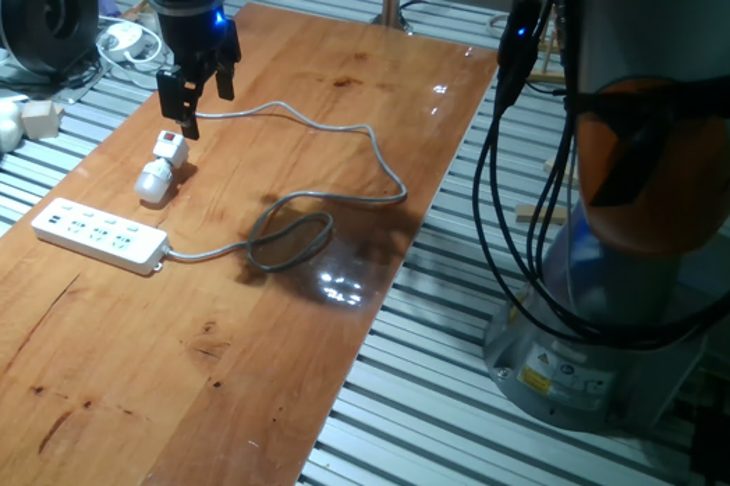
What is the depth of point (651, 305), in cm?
64.4
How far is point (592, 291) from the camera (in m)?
0.658
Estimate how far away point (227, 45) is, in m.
0.816
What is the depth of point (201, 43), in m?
0.719
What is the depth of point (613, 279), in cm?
65.3
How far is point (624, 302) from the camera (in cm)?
64.7
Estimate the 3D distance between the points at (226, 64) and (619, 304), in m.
0.526
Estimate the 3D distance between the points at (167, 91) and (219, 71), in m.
0.116
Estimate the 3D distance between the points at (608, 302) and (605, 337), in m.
0.038
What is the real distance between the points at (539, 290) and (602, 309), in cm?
6.9
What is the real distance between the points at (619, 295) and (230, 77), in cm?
52.6
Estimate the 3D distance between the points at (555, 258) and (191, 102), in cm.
45.0
